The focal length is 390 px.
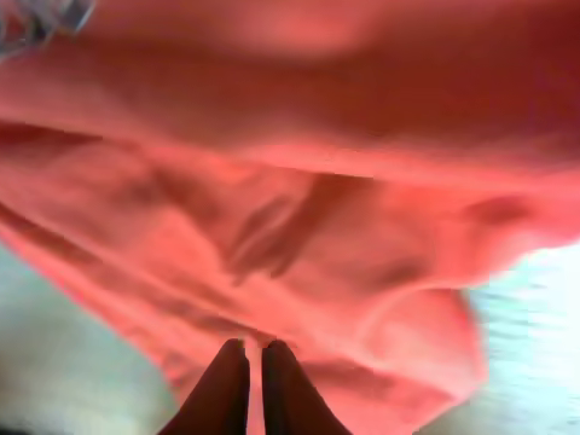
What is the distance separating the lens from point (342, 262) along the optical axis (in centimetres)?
16.0

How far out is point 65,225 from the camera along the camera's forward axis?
18.7cm

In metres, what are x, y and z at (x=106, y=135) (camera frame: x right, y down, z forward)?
(-0.081, -0.036, 0.166)

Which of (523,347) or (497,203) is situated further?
(523,347)

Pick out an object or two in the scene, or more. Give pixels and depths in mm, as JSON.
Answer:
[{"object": "red cloth", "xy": [293, 218], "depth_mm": 160}]

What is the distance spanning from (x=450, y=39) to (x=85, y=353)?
0.27 meters

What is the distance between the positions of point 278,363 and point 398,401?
13.4 centimetres

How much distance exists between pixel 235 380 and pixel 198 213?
0.10 metres

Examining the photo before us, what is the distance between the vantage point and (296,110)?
14.3 cm

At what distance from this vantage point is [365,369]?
184mm

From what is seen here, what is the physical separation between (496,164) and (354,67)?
0.06 meters

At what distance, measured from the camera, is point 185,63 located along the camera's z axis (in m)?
0.14

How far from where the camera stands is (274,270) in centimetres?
16.5

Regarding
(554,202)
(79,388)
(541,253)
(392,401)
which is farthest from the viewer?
(79,388)

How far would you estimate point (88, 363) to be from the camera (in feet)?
0.84

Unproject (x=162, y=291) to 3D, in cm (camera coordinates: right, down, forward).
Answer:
(-6.2, 3.6, 18.5)

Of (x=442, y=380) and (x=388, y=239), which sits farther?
(x=442, y=380)

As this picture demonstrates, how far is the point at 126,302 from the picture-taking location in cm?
19.9
